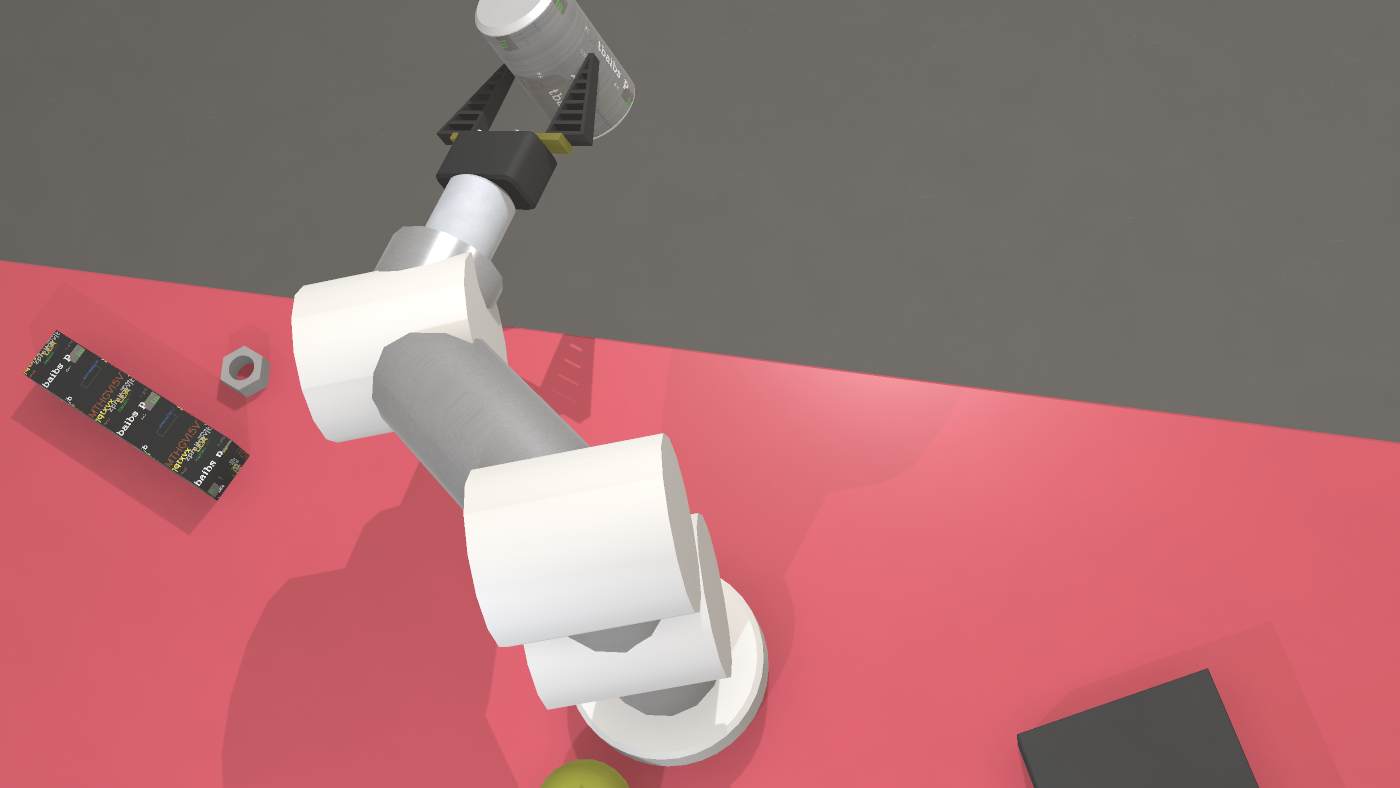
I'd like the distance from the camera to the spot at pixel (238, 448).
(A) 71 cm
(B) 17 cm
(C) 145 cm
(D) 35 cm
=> C
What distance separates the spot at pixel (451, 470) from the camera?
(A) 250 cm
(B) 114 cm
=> B
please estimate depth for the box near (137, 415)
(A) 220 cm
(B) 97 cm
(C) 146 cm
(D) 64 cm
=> C
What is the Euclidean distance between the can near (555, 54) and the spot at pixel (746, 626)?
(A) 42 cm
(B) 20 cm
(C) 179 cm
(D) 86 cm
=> A
